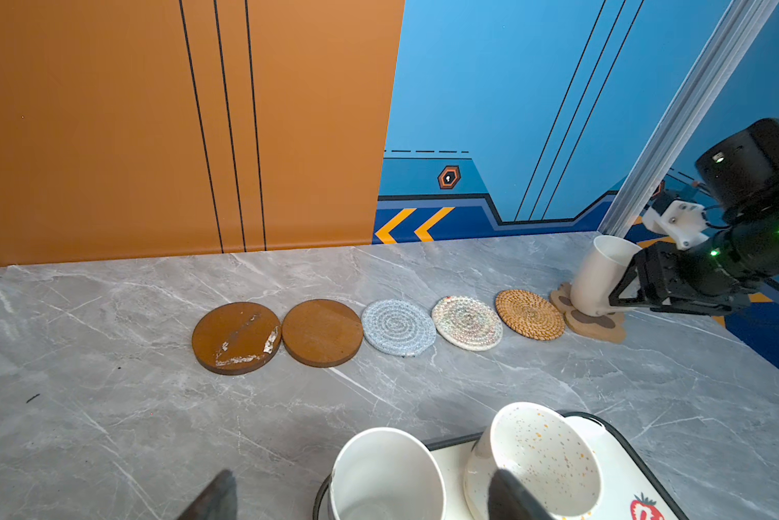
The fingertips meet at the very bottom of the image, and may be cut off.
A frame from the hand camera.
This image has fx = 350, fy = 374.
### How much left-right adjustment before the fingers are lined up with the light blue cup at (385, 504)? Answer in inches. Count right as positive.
0.8

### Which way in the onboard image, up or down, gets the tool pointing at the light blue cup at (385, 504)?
down

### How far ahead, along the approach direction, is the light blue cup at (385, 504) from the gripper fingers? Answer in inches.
5.5

